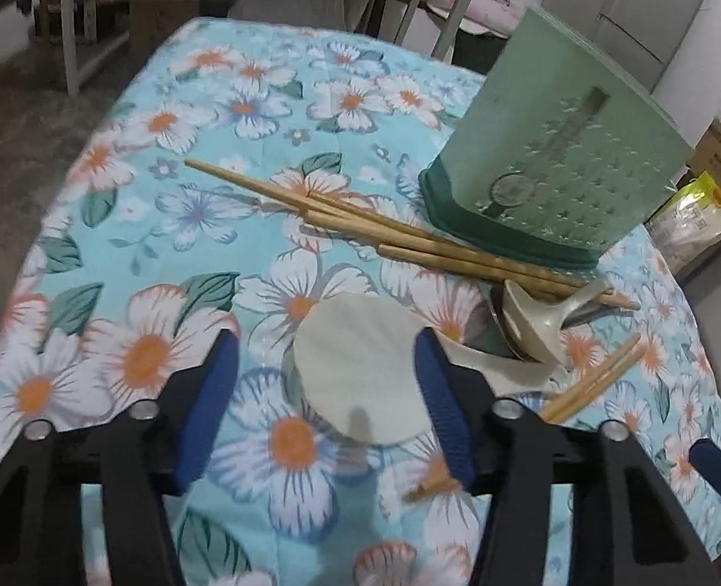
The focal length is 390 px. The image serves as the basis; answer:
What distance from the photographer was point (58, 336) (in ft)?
0.409

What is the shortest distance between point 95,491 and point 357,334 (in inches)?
4.97

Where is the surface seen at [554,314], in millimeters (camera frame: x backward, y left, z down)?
(-224, -124, 17)

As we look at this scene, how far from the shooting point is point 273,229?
0.182m

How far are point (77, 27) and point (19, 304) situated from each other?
166.6 centimetres

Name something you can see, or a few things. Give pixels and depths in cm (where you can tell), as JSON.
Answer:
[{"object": "green perforated plastic utensil holder", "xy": [550, 163], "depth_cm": 18.3}, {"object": "pale grey ceramic soup spoon", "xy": [532, 326]}, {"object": "white plastic rice paddle", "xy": [358, 376], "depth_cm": 15.9}, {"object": "turquoise floral cloth", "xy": [176, 219], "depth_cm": 17.3}]

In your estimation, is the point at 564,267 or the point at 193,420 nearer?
the point at 193,420

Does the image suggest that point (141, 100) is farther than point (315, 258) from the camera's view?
Yes

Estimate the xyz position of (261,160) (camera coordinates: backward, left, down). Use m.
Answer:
(-0.214, 0.059, -0.079)

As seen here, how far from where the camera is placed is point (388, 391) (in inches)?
6.34

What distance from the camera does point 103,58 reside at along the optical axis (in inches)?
37.44

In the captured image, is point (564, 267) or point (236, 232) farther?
point (564, 267)

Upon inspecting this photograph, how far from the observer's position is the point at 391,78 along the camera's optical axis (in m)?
0.309

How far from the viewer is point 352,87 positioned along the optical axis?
0.280 meters

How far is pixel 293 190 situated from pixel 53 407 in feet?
0.543

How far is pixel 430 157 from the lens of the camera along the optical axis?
0.268 m

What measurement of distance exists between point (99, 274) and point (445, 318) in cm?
16.8

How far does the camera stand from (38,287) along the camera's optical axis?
133 millimetres
